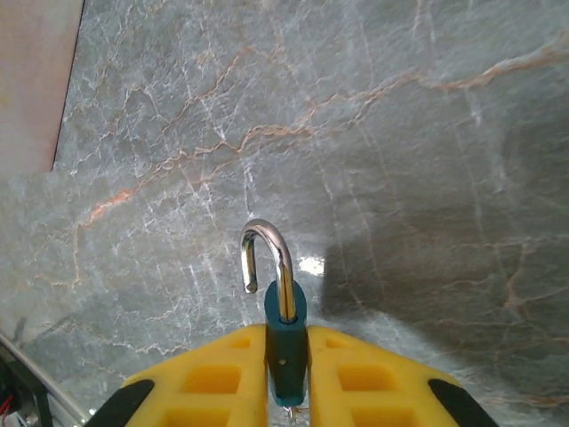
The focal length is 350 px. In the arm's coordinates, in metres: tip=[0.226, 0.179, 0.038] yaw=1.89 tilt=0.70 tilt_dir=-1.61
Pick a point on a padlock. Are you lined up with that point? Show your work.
Padlock: pixel (285, 300)
Going straight down, the gripper lands at: (289, 341)
Offset right in the image ≈ 0.003 m
Offset up in the image ≈ 0.015 m
Image right, in the arm's axes = (cos(yaw), sin(yaw)) = (cos(1.89), sin(1.89)) = (-0.314, 0.949)
Image up, in the arm's axes = (-sin(yaw), cos(yaw)) = (-0.949, -0.314)
Move = offset right * image right + offset up * image up = 0.003 * (-0.314, 0.949) + 0.015 * (-0.949, -0.314) = (-0.015, -0.002) m
Target = tip + move = (0.226, 0.179) + (-0.015, -0.002) = (0.211, 0.177) m
Length of the move = sqrt((-0.015)^2 + (-0.002)^2) = 0.015 m
Lined up (within 0.02 m)? 0.015 < 0.02, so yes
